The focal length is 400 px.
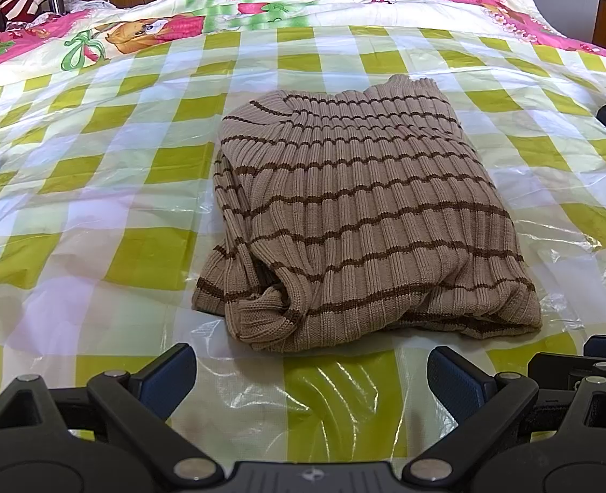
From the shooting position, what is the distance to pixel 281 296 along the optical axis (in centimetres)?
18.0

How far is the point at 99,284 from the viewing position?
0.22 meters

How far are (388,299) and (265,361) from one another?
6.5cm

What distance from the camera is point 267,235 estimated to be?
0.21 metres

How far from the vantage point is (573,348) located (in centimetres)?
18.4

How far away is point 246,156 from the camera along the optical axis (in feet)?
0.82

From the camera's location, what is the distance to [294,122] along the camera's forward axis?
0.29 meters

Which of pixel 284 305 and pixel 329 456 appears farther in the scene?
pixel 284 305

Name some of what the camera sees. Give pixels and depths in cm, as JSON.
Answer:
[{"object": "checked plastic sheet", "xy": [340, 394], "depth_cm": 17.5}]

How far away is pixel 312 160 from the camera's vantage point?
0.25 meters

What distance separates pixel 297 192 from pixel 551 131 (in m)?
0.31

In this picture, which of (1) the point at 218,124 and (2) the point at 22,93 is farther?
(2) the point at 22,93

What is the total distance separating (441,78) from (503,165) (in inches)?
7.84

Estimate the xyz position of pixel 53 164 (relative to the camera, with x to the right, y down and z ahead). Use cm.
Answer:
(-24.7, -8.2, 33.6)

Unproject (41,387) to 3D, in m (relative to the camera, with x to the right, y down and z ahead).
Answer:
(-0.062, 0.033, 0.076)

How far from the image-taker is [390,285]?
18.3cm

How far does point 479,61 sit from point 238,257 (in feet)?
1.50
